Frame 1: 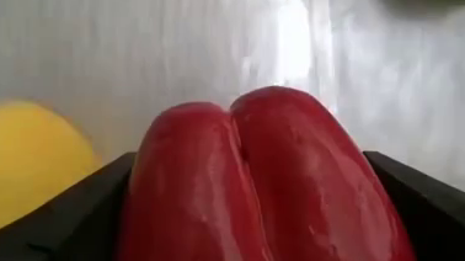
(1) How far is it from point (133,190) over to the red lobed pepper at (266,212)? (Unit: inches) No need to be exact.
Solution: 1
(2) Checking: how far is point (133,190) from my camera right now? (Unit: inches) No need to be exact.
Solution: 3
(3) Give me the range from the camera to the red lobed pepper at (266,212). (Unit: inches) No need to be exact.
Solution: 3
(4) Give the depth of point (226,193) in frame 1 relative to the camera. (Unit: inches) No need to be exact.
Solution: 3
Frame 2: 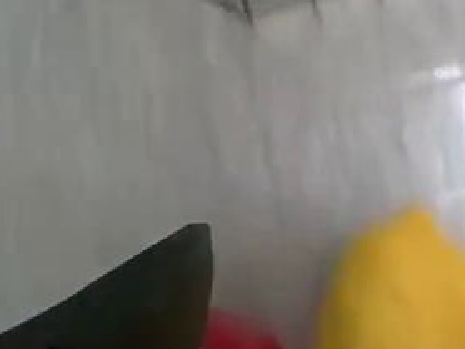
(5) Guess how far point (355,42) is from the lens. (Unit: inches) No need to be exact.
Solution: 8
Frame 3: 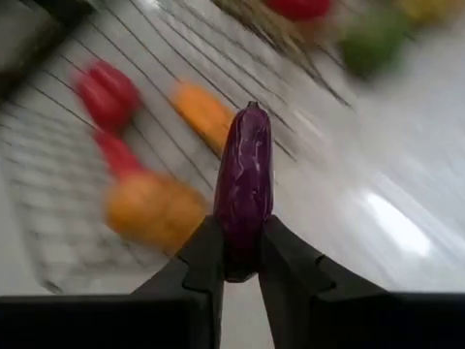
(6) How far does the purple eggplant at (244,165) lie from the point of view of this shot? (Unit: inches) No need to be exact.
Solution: 4
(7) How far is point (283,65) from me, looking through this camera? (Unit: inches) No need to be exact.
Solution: 13
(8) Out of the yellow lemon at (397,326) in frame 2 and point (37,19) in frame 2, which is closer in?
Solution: yellow lemon at (397,326) in frame 2
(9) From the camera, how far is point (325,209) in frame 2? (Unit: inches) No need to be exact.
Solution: 8
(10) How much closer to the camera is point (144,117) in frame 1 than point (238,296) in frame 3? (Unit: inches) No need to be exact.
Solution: 4
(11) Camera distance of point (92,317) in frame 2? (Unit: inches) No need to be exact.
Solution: 3
